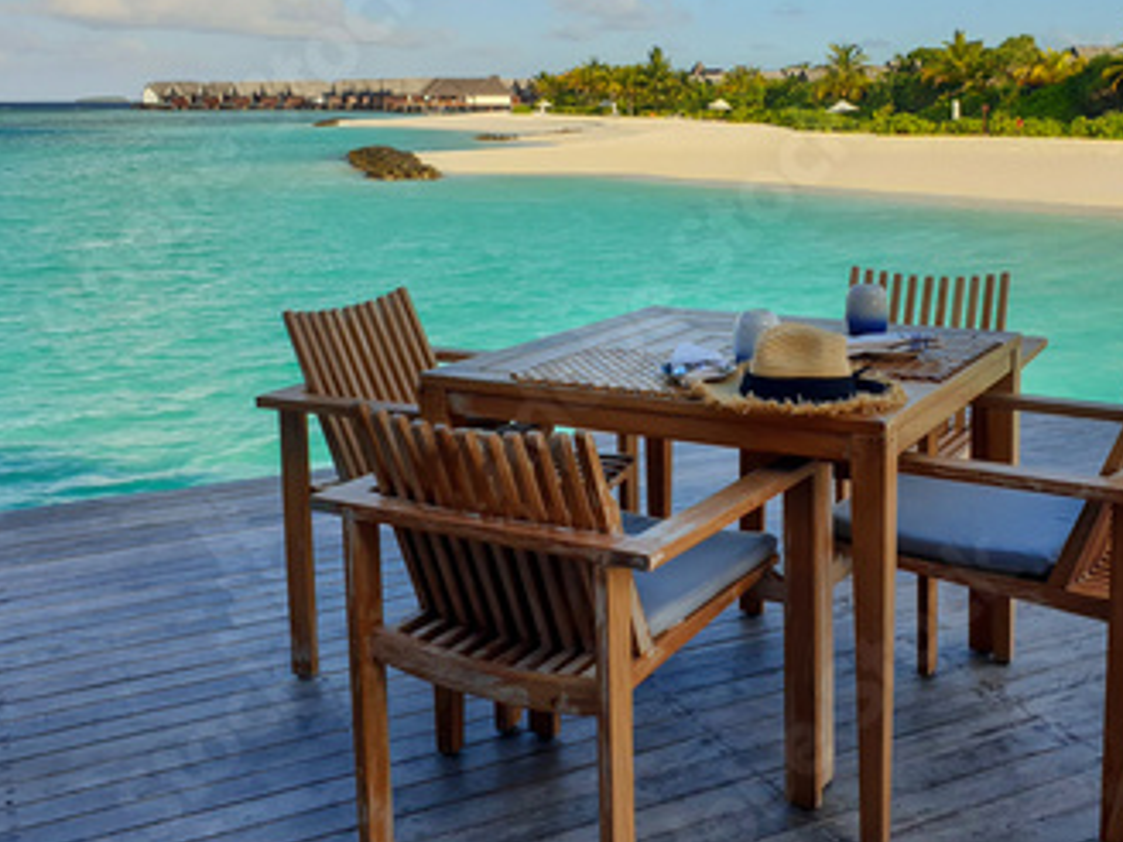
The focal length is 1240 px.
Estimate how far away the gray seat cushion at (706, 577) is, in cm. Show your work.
Endpoints: (641, 608), (776, 539)
Physical span ≈ 27.3 cm
Apparent span = √((776 - 641)² + (608 - 539)²) = 152 px
Depth = focal length × physical span / apparent span = 1240 × 27.3 / 152 = 222.7 cm
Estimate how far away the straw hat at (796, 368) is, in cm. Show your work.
Endpoints: (688, 387), (903, 387)
Physical span ≈ 37.1 cm
Apparent span = 903 - 688 = 215 px
Depth = focal length × physical span / apparent span = 1240 × 37.1 / 215 = 214.0 cm
